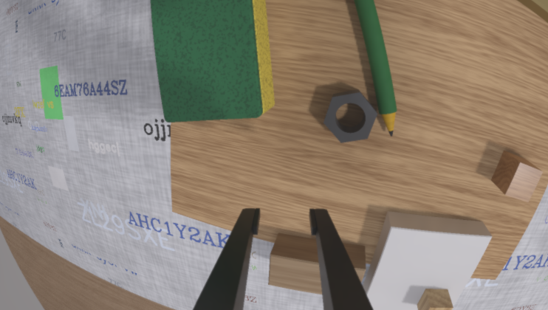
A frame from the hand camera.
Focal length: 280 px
closer to camera (the block seen at 303,263 vs the sponge seen at 211,43) = The sponge
closer to camera (the marker seen at 374,46 vs the box seen at 421,262) = The marker
closer to camera (the spot at 89,45 vs the nut seen at 354,131) = The nut seen at 354,131
closer to camera (the spot at 332,91 vs the spot at 186,23) = The spot at 186,23
sensor-to-cube seen at 434,306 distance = 183 mm
the spot at 173,211 z-depth = 270 mm
